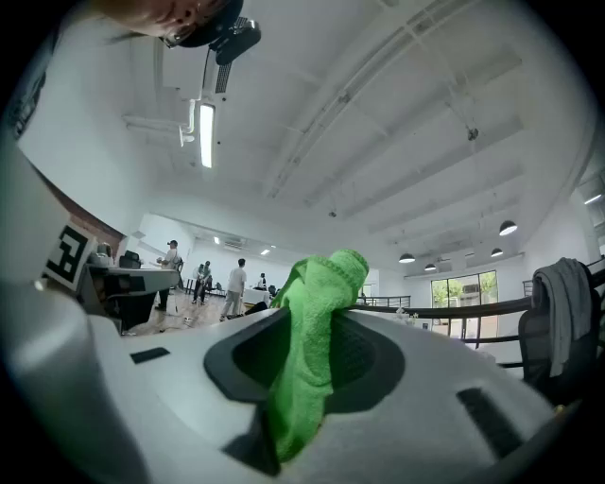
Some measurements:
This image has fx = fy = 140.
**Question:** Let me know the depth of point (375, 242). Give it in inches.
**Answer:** 215.1 inches

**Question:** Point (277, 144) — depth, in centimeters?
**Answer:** 230.5 centimeters

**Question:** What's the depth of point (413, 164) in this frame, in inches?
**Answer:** 93.5 inches

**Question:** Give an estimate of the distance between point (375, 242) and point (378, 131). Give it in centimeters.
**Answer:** 440.7 centimeters

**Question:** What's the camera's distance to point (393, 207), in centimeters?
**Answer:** 378.5 centimeters

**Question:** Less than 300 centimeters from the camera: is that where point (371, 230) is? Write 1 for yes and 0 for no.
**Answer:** 0

